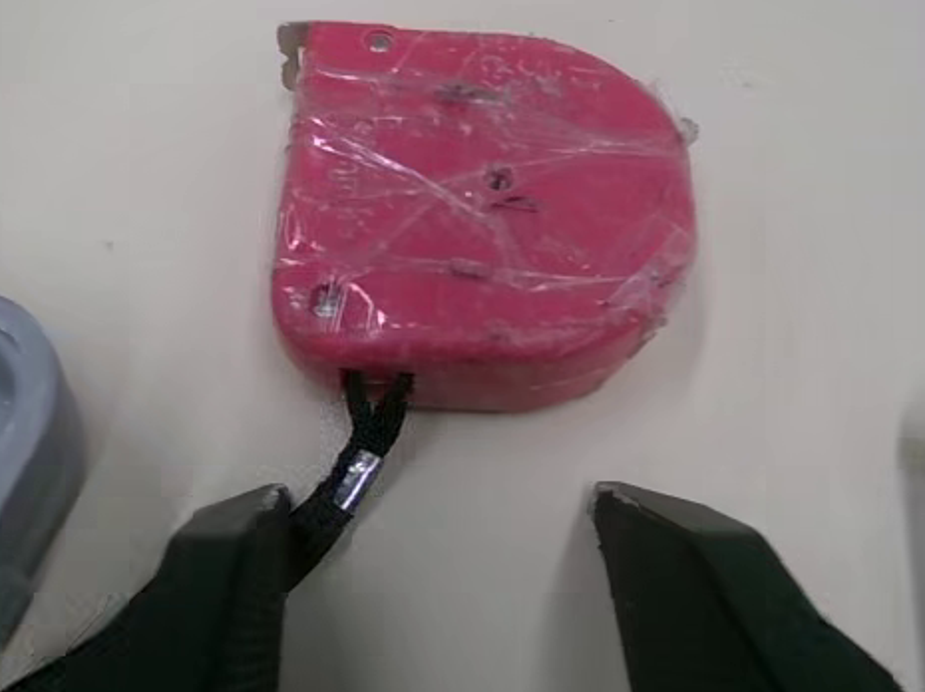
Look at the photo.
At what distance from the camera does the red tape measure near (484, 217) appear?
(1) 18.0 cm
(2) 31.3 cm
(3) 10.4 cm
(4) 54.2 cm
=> 3
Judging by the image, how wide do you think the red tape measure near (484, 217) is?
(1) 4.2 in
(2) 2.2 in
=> 2
